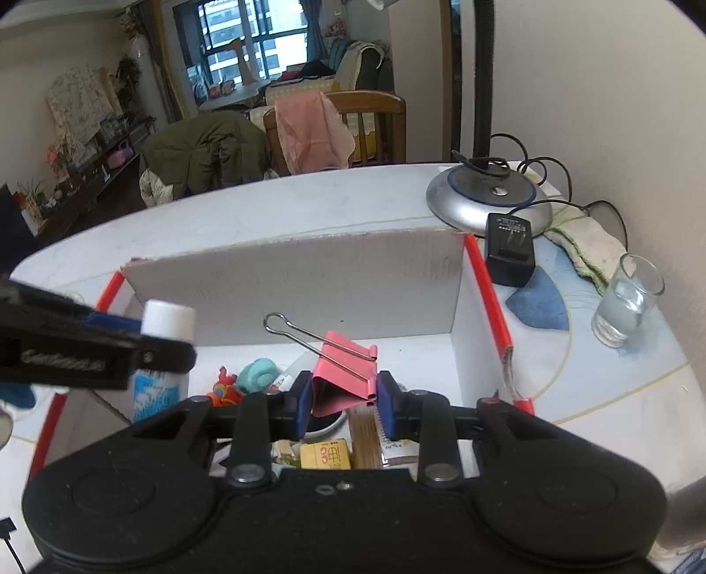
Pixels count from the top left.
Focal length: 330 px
farther from lens, the cloth near 583,247 or the box near 309,283: The cloth.
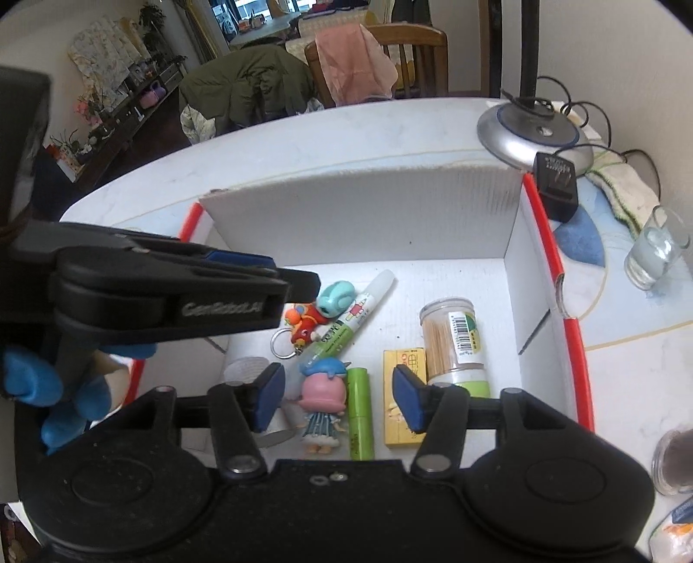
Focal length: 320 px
farther from lens, the teal sharpener near 335,298 or the pink doll near 325,399: The teal sharpener.
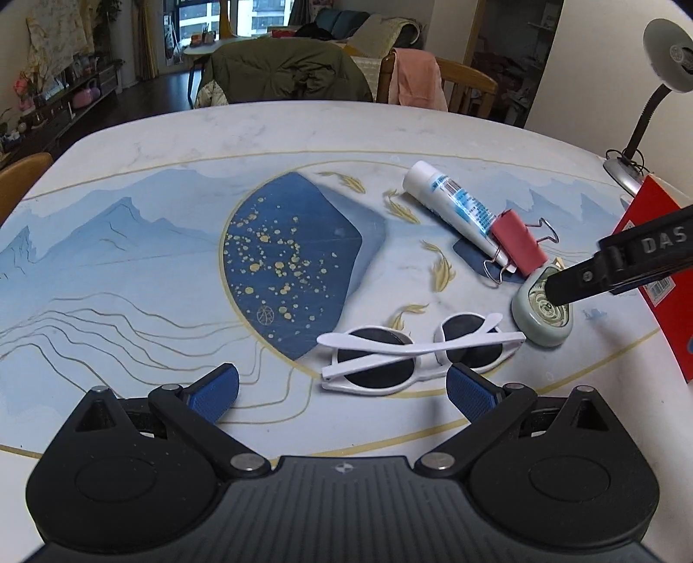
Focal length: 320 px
farther from lens, the spot at 241,357 or the table near 130,260: The table near 130,260.
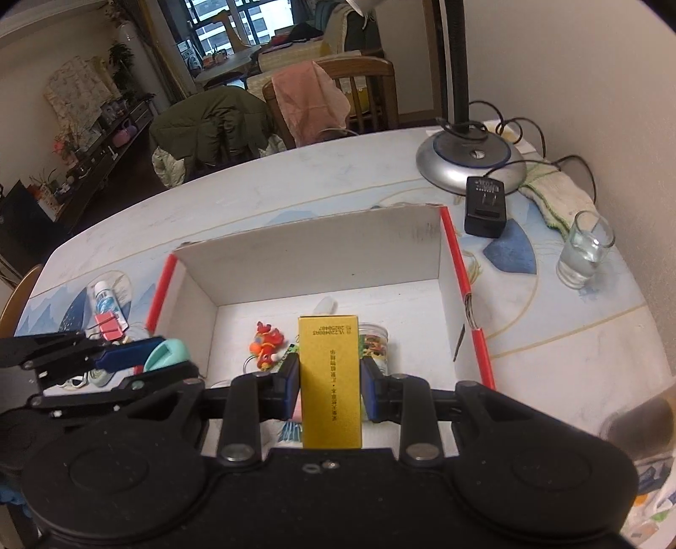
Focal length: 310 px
farther from lens, the spot at 65,216 or the yellow carton near 330,380: The spot at 65,216.
